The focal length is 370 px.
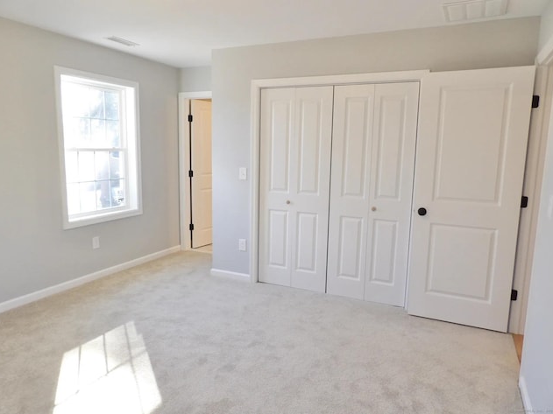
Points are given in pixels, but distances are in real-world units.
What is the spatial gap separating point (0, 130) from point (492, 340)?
4.20 m

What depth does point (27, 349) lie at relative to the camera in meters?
2.53

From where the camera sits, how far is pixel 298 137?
3.60 meters

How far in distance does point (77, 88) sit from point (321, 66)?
2.43m

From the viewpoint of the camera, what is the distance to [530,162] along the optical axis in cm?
275

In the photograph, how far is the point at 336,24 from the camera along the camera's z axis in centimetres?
301

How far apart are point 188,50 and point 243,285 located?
99.4 inches

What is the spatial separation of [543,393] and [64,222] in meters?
3.83

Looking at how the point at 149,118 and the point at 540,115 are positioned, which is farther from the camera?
the point at 149,118

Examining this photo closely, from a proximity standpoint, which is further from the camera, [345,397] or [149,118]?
[149,118]

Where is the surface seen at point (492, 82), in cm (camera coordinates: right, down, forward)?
(159, -91, 274)

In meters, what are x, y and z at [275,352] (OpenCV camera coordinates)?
(-0.01, 1.00, 2.57)

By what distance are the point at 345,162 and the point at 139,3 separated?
207 centimetres

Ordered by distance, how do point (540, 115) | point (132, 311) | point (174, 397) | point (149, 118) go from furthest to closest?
point (149, 118)
point (132, 311)
point (540, 115)
point (174, 397)

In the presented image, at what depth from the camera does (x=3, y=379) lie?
7.20ft

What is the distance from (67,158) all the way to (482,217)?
12.4 ft

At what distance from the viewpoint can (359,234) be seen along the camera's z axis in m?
3.47

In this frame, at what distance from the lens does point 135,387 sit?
2.16 meters

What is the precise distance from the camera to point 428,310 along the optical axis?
3136 mm

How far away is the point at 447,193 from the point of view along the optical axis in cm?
296

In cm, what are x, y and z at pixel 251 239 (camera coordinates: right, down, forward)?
(-27, 34, 391)

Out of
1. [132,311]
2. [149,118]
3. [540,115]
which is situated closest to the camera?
[540,115]

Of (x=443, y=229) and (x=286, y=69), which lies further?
(x=286, y=69)
